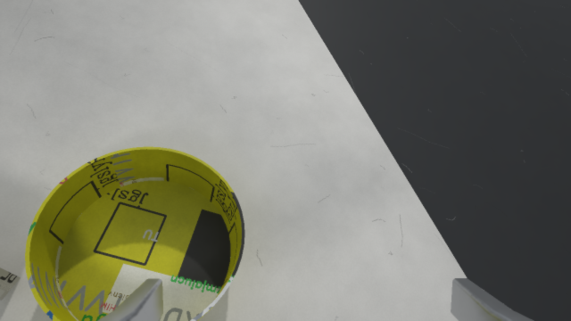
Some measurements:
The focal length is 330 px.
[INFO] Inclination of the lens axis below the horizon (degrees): 56°
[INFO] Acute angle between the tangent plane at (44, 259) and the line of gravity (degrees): 2°
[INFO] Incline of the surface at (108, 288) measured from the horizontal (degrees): 0°
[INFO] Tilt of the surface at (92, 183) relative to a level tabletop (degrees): 89°
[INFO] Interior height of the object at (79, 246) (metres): 0.033 m
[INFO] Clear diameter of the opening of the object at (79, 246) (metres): 0.084 m
